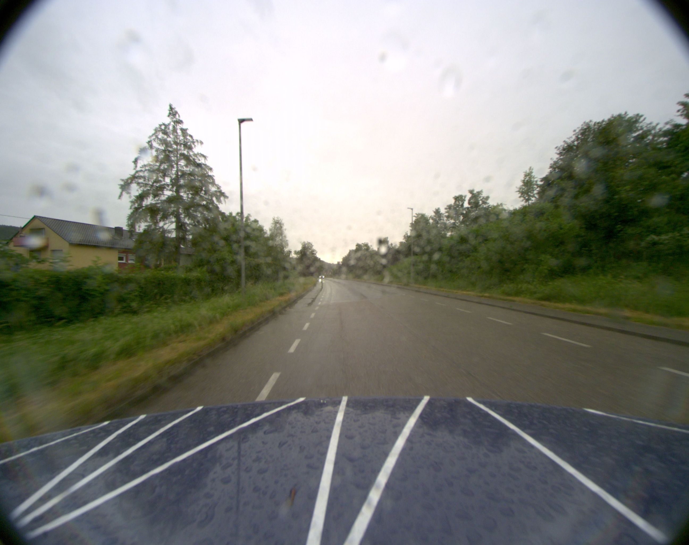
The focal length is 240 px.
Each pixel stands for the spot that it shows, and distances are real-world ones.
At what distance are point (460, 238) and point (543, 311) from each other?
506 inches

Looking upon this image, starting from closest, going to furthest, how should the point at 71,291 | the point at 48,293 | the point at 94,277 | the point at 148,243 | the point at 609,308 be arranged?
1. the point at 48,293
2. the point at 71,291
3. the point at 94,277
4. the point at 609,308
5. the point at 148,243

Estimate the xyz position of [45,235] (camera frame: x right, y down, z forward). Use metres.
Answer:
(-35.25, -4.68, 28.36)

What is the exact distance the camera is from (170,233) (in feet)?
60.2

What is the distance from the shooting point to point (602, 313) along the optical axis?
25.7ft

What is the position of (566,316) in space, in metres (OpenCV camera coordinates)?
(7.17, 1.34, 7.87)

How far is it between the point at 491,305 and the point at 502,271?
4413 mm

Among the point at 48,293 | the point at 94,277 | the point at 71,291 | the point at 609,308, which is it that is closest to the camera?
the point at 48,293

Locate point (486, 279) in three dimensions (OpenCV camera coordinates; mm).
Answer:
(8625, 270, 14812)

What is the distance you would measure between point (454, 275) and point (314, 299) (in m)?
12.3

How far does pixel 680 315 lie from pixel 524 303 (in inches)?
161

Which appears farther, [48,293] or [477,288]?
[477,288]

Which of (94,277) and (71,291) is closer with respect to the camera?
(71,291)

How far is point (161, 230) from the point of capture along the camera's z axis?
15.8 metres

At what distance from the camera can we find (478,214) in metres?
30.2

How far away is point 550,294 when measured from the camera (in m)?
10.2

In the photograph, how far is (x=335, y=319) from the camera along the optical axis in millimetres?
9055

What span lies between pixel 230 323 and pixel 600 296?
12.7m

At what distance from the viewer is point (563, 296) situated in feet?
31.0

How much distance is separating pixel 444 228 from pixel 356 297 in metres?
19.8

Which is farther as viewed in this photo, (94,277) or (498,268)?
(498,268)

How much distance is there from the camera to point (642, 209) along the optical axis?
9478 mm

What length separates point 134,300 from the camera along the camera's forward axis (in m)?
8.80
